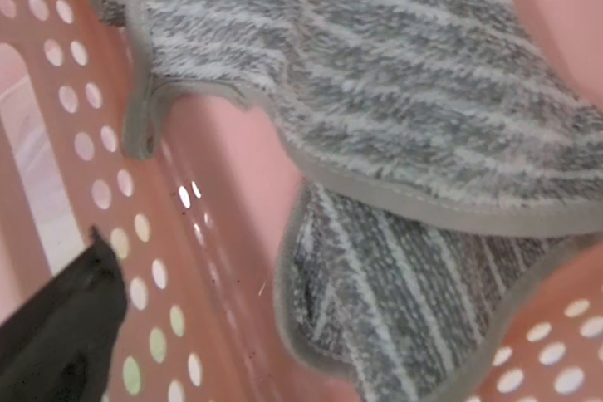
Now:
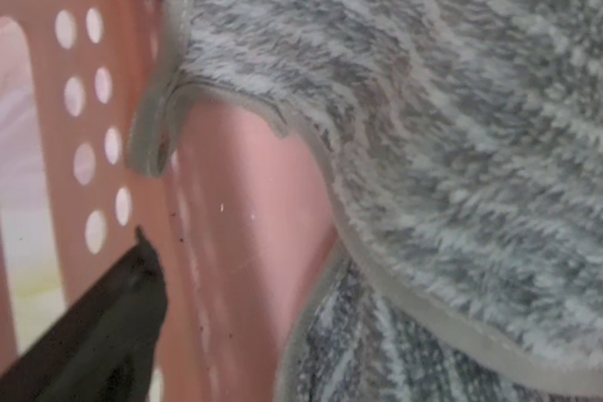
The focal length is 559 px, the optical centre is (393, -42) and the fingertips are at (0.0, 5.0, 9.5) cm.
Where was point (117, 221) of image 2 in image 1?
[121, 191]
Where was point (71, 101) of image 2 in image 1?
[66, 102]
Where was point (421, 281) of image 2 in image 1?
[342, 164]
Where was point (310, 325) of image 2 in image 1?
[294, 250]
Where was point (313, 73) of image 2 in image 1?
[251, 47]
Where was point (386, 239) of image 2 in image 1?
[311, 139]
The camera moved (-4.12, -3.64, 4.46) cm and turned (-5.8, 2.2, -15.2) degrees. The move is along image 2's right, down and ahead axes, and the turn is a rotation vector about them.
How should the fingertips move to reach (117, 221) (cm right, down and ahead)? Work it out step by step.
Same point in image 1: (121, 191)
Lens distortion: small
Corrected for the turn = (121, 191) rotated by (5.8, -2.2, 15.2) degrees = (59, 52)
Shift in y = 52 − 221 = -169 px
Pixels from centre = 52 − (-42) = 94 px
Depth = (focal length × move down − pixels from centre × move ahead) ÷ shift = (559 × (-3.64) − 94 × 4.46) ÷ (-169) = (-2034.76 − 419.24) ÷ (-169) = -2454 ÷ (-169) = 14.5 cm
Right of the camera ≈ -7.2 cm
Down from the camera ≈ 6.4 cm
Offset = (right, down, depth) − fingertips = (-7.2, 6.4, 14.5) − (0.0, 5.0, 9.5) = (-7.2, 1.4, 5.0) cm
Between the fingers? no
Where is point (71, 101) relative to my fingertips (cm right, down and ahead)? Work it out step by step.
Same point in image 1: (66, 102)
Lens distortion: small
Corrected for the turn = (66, 102) rotated by (5.8, -2.2, 15.2) degrees = (22, -47)
Shift in y = -47 − 101 = -148 px
Pixels from centre = -47 − (-42) = -5 px
Depth = (focal length × move down − pixels from centre × move ahead) ÷ shift = (559 × (-3.64) − (-5) × 4.46) ÷ (-148) = (-2034.76 − (-22.3)) ÷ (-148) = -2012.46 ÷ (-148) = 13.6 cm
Right of the camera ≈ -7.9 cm
Down from the camera ≈ 3.3 cm
Offset = (right, down, depth) − fingertips = (-7.9, 3.3, 13.6) − (0.0, 5.0, 9.5) = (-7.9, -1.7, 4.1) cm
Between the fingers? no
